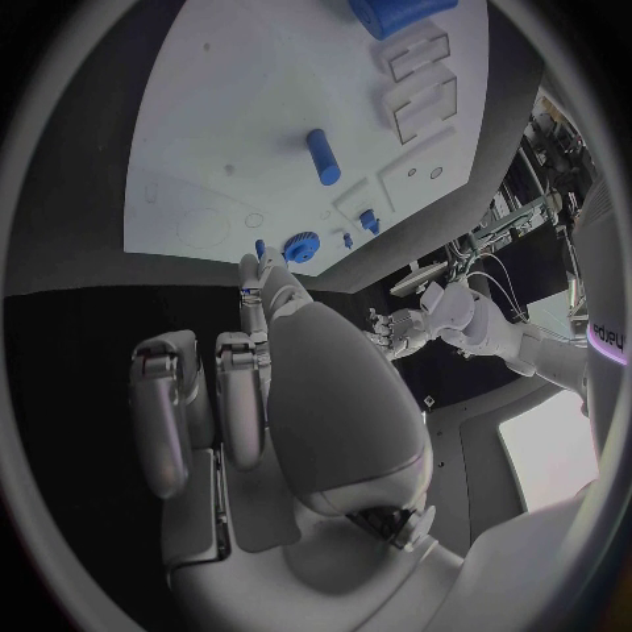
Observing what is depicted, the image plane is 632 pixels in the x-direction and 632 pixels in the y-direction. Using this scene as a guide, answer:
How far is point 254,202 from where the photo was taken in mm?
171

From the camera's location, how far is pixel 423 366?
2390 mm

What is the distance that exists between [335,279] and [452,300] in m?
0.343

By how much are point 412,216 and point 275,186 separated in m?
0.303

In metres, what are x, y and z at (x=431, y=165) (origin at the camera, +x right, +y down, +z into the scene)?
(0.163, -0.164, 0.175)

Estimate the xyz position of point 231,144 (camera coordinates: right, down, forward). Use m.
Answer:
(-0.063, -0.108, 0.106)

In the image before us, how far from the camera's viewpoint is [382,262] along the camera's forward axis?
550mm

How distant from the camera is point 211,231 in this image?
0.180m

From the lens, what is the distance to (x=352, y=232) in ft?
0.987

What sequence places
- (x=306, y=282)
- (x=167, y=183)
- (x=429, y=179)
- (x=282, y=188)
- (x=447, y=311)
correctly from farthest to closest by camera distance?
(x=306, y=282) > (x=447, y=311) > (x=429, y=179) > (x=282, y=188) > (x=167, y=183)

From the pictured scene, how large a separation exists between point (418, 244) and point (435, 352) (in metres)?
2.428

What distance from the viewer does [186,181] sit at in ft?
0.370

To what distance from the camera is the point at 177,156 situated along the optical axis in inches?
3.57

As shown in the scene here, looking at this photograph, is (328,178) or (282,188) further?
(282,188)

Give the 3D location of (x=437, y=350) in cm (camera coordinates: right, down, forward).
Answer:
(190.2, 42.6, 225.0)

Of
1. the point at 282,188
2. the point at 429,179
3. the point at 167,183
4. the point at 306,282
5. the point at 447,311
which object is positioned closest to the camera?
the point at 167,183

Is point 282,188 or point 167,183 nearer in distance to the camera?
point 167,183

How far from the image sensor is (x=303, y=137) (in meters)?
0.123

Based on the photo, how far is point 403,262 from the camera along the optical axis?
24.86 inches

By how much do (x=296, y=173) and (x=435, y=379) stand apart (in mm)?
3010

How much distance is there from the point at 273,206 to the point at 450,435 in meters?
2.858

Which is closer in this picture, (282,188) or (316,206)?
(282,188)

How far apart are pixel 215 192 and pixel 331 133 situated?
0.381ft
